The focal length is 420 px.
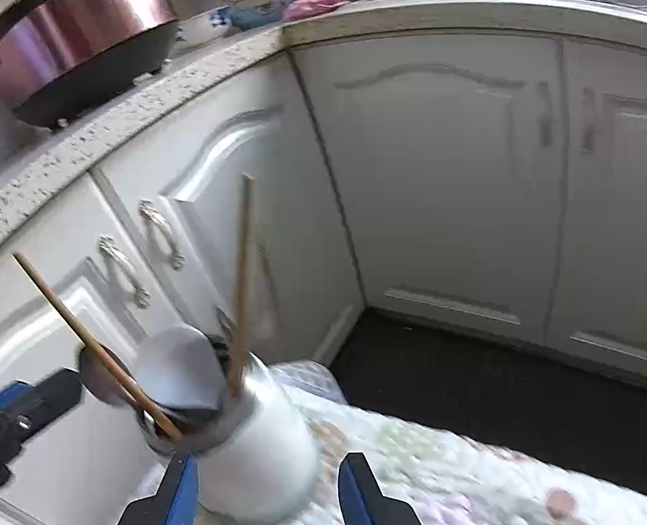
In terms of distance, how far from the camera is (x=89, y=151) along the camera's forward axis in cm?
39.4

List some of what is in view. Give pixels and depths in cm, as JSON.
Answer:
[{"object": "jar", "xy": [257, 460], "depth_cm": 22.8}]

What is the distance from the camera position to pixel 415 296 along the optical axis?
98.3 centimetres

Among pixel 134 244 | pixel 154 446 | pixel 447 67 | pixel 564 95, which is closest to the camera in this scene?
pixel 154 446

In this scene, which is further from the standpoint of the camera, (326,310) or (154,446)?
(326,310)

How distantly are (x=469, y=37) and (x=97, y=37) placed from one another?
0.512 m

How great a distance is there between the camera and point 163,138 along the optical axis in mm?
502

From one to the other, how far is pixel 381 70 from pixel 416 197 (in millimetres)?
257

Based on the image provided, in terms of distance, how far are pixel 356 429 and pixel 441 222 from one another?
57.3 cm

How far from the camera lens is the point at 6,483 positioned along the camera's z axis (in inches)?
3.74

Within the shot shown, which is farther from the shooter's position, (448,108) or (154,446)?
(448,108)

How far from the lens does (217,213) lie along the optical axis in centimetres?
60.4

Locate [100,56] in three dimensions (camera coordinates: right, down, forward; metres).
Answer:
(-0.274, -0.293, 0.458)

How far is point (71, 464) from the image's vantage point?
40.6cm

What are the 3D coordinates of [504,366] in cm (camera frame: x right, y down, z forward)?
(43.0, 22.1, 90.5)

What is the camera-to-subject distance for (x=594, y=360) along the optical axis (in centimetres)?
78.2

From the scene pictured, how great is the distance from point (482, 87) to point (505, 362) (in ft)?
2.036

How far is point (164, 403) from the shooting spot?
0.792ft
